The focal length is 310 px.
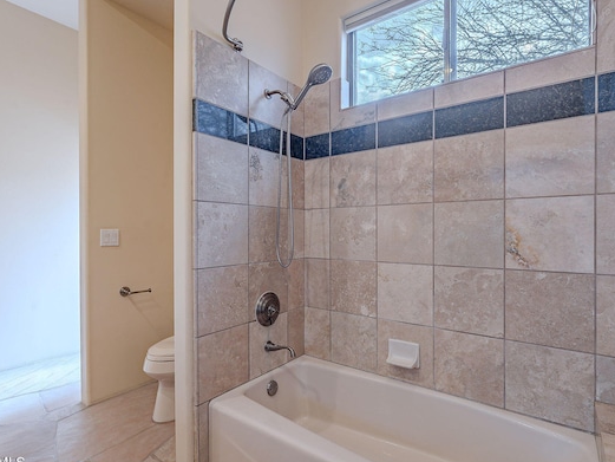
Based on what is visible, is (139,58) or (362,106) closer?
(362,106)

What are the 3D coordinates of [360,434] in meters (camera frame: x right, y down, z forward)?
(0.28, 1.07, 1.60)

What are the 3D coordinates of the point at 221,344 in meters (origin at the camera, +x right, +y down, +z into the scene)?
(-0.39, 0.52, 1.42)

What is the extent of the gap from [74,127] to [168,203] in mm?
1396

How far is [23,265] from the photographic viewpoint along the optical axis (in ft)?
8.75

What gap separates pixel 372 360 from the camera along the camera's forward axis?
1.66m

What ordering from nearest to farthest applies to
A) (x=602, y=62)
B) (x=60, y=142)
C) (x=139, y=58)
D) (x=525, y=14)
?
(x=602, y=62), (x=525, y=14), (x=139, y=58), (x=60, y=142)

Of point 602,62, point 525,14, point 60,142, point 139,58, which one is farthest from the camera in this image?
point 60,142

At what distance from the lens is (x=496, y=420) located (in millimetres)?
1264

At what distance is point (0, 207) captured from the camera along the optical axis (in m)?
2.57

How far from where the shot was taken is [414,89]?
159cm

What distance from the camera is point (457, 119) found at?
140cm

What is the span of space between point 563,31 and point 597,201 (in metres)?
0.76

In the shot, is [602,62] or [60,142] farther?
[60,142]

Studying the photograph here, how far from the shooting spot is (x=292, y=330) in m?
1.82

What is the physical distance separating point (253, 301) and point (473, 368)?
108 centimetres

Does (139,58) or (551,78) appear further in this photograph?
(139,58)

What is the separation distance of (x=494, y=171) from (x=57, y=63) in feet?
12.0

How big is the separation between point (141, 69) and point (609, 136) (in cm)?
279

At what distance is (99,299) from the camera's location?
2.06 metres

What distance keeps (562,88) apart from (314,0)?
1.49 m

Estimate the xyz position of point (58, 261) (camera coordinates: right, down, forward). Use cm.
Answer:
(-227, 28, 288)

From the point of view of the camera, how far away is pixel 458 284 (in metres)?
1.39
